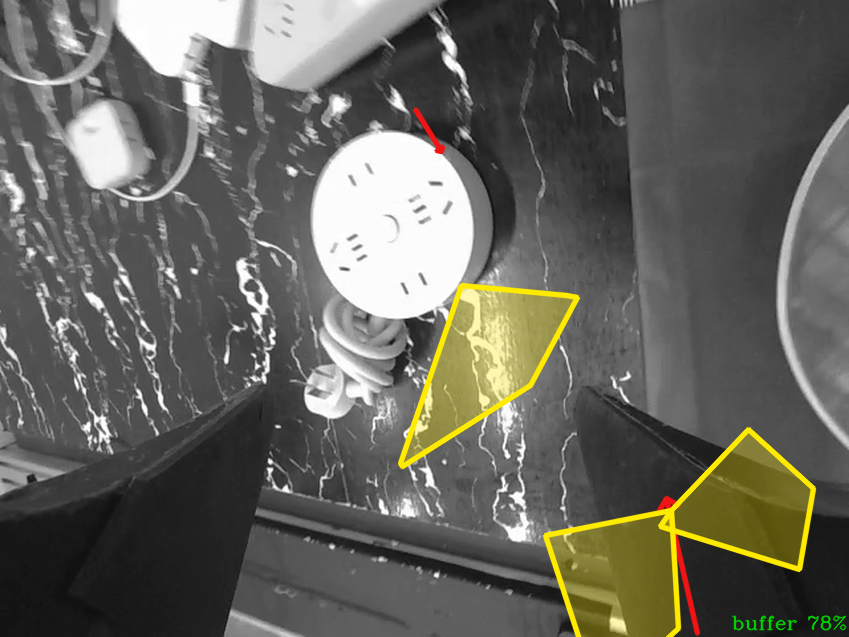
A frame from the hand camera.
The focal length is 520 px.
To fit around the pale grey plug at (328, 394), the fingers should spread 3.5 centimetres.
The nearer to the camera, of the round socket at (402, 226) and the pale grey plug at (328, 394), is the round socket.
